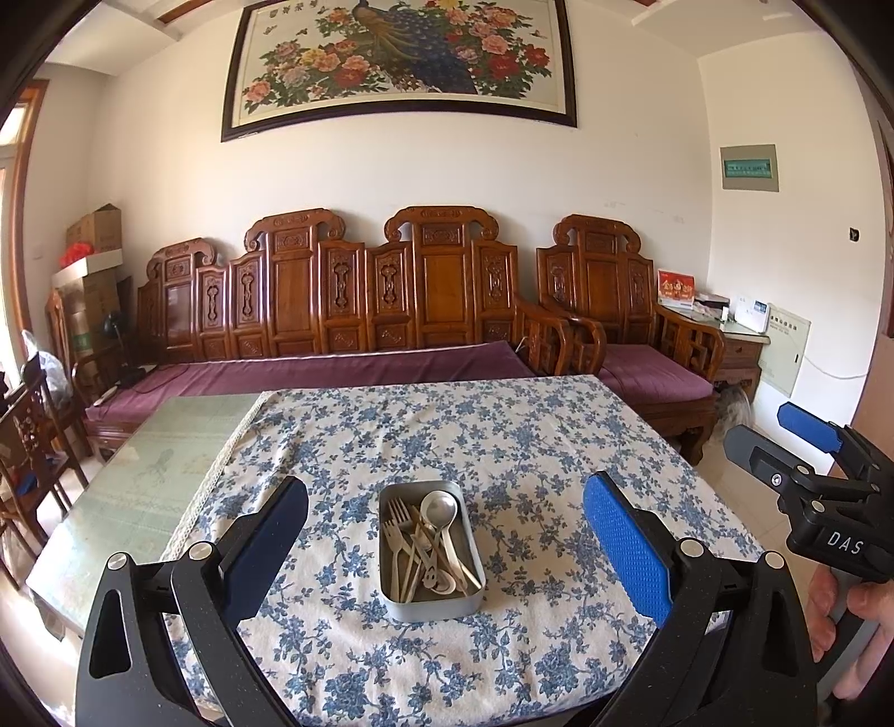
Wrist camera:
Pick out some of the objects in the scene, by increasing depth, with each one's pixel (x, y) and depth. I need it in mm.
1. blue floral tablecloth: [555, 629]; 321 mm
2. gray metal tray: [427, 605]; 323 mm
3. silver spoon: [441, 582]; 382 mm
4. silver fork: [395, 541]; 450 mm
5. silver spoon: [439, 508]; 498 mm
6. silver fork: [401, 516]; 500 mm
7. wooden armchair: [664, 364]; 1340 mm
8. wooden sofa: [441, 276]; 1509 mm

